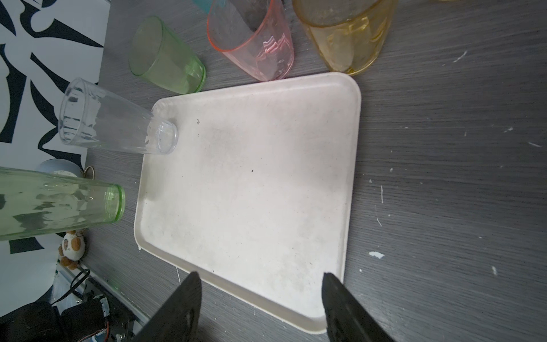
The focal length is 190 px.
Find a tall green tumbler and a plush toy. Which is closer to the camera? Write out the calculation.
Tall green tumbler: pixel (164, 61), depth ≈ 26.5 cm
Plush toy: pixel (73, 246), depth ≈ 45.4 cm
Comparison: 26.5 < 45.4
Answer: tall green tumbler
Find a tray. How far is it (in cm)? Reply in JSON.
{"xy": [244, 202], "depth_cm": 27.0}
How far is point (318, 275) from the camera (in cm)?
21.6
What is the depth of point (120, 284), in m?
0.400
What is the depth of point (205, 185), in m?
0.307
